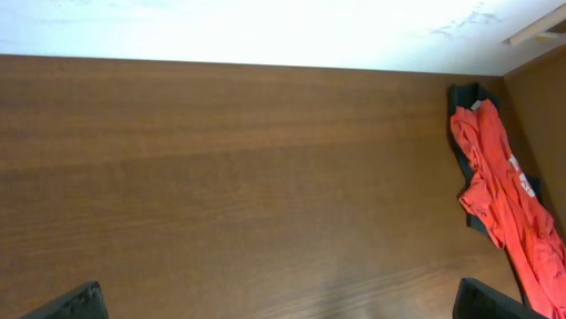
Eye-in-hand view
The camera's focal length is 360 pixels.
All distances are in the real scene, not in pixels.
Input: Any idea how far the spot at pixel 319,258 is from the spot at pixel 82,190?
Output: approx. 34.0 cm
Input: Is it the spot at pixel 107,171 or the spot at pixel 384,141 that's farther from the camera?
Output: the spot at pixel 384,141
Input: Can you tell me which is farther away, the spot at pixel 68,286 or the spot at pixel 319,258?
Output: the spot at pixel 319,258
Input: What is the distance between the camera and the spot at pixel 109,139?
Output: approx. 47.0 cm
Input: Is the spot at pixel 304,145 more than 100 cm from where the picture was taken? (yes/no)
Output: no
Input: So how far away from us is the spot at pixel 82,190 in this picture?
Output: approx. 43.6 cm
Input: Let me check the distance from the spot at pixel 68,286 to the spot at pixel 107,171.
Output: approx. 14.1 cm
